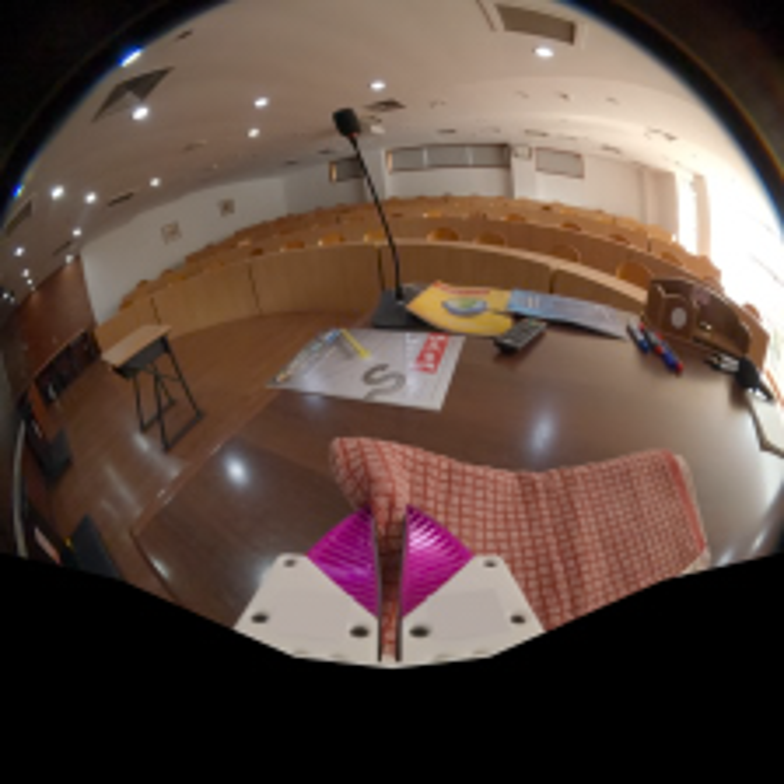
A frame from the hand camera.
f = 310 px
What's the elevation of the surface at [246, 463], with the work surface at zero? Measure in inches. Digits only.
0.0
